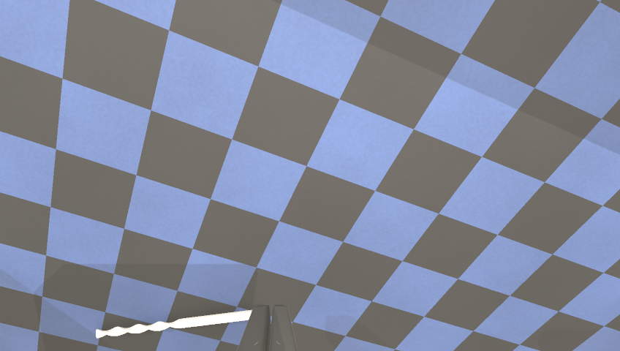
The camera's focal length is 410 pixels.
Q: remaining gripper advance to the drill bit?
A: 1.8 cm from the fingertips.
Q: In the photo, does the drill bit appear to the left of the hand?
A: yes
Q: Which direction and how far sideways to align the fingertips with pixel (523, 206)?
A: Approximately 7.4 cm right.
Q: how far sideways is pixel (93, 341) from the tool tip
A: Best guess: 7.1 cm left.
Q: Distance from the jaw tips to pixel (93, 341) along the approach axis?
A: 2.0 cm.
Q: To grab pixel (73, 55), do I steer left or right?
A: I'd say left.
